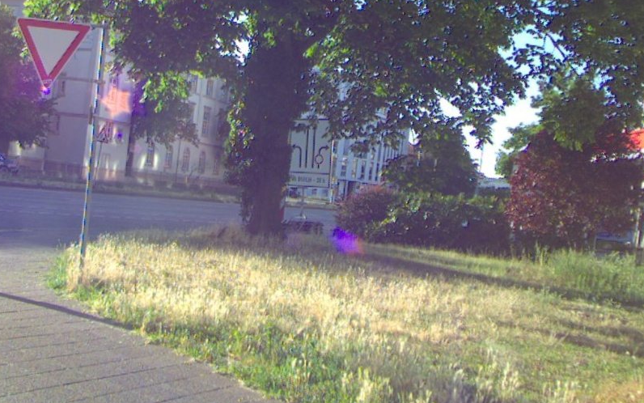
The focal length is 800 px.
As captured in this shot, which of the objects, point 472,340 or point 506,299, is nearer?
point 472,340

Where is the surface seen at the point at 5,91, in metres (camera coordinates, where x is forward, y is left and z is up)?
(47.96, 19.95, 6.69)

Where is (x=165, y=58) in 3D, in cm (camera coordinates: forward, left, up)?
(1043, 209, 183)

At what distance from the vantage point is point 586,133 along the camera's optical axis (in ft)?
47.2

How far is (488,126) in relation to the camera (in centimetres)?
1189

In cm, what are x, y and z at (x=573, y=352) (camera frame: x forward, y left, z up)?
(804, -232, -137)

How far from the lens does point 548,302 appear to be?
40.3ft

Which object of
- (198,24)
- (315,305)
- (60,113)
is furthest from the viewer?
(60,113)

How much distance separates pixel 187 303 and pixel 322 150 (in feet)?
54.6

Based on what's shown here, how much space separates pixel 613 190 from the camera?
17.2m

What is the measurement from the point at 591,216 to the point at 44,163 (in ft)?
166

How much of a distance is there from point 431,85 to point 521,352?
4774 mm

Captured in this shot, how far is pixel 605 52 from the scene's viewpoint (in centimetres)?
1214

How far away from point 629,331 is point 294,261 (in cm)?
506

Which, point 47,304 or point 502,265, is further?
point 502,265

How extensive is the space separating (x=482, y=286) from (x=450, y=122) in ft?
9.73

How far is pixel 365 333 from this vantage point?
7259 millimetres

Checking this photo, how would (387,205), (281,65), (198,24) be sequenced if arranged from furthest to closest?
(387,205) > (281,65) > (198,24)

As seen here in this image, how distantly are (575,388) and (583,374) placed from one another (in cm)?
111

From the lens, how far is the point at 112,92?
205ft

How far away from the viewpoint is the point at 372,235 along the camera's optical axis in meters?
22.2

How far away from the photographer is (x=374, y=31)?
10.8m

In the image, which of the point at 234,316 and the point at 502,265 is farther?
the point at 502,265
